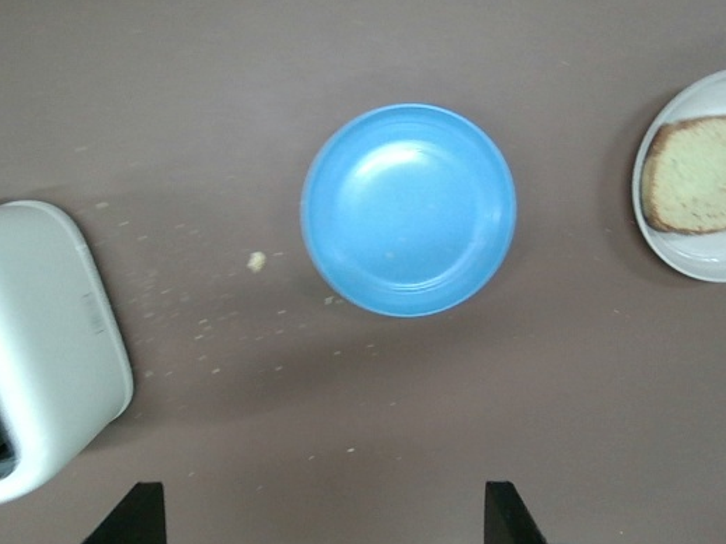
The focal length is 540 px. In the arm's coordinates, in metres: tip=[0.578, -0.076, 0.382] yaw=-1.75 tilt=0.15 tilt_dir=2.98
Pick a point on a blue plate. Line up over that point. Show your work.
Blue plate: at (407, 202)
Spot straight below the gripper: (349, 259)
Offset right in the image ~ 0.057 m
Offset up in the image ~ 0.054 m
Image right, in the arm's axes = (cos(yaw), sin(yaw)) = (cos(-1.75), sin(-1.75)) = (-0.178, -0.984)
Image up, in the arm's axes = (-sin(yaw), cos(yaw)) = (0.984, -0.178)
Move = offset right * image right + offset up * image up = 0.057 * (-0.178, -0.984) + 0.054 * (0.984, -0.178) = (0.043, -0.066) m
Goal = tip + move = (0.578, -0.076) + (0.043, -0.066) = (0.621, -0.142) m
Distance to move = sqrt(0.043**2 + (-0.066)**2) = 0.079 m
Lined up already (within 0.02 m)? 0.079 >= 0.02, so no
